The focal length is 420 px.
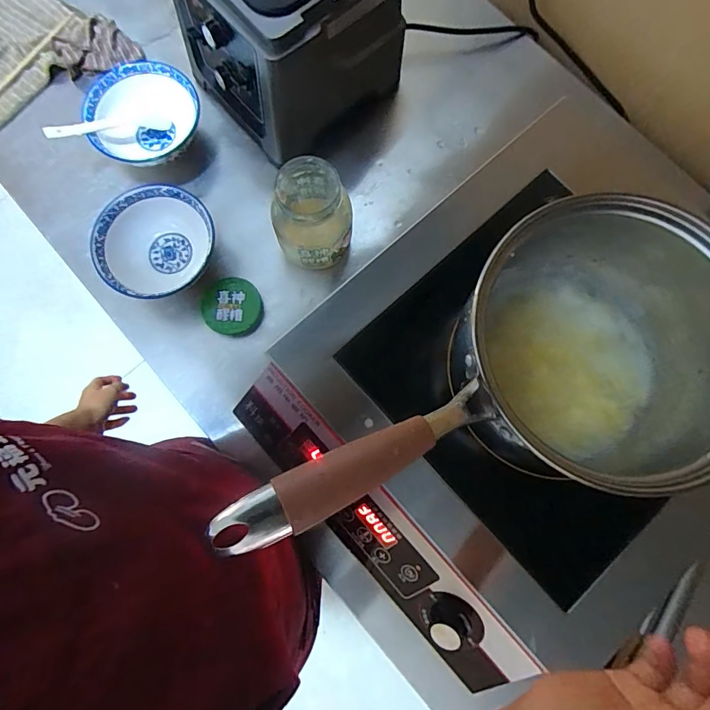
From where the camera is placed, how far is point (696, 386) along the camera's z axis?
1.104ft

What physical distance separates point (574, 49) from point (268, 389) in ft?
2.436

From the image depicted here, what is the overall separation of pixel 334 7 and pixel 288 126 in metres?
0.157

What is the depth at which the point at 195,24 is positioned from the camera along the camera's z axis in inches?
21.00

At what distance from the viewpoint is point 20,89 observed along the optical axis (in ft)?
2.118

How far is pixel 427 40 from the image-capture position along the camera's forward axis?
674 millimetres

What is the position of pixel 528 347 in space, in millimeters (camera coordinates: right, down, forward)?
(157, -7, 383)

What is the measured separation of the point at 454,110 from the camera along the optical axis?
2.224 ft

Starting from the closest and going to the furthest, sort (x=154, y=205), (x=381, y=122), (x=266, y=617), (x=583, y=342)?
(x=266, y=617) < (x=583, y=342) < (x=154, y=205) < (x=381, y=122)

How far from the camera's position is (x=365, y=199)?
2.094 ft

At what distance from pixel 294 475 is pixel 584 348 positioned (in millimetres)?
292

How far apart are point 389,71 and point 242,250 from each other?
0.343 m

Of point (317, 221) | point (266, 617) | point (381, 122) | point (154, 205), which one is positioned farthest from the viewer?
point (381, 122)

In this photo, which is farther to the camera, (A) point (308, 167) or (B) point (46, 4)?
(B) point (46, 4)

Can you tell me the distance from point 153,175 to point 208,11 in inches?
8.99

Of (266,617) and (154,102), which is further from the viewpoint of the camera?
(154,102)

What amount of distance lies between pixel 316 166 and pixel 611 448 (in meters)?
0.430

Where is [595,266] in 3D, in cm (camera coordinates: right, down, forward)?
(21.4, -7.9, 37.7)

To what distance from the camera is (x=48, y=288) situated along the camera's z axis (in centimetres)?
140.8

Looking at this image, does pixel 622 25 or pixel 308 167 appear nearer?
pixel 308 167

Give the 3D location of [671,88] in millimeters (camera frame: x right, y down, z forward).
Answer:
(502, -422, 672)

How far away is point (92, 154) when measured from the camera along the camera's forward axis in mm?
628

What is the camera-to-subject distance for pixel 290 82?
1.775 ft
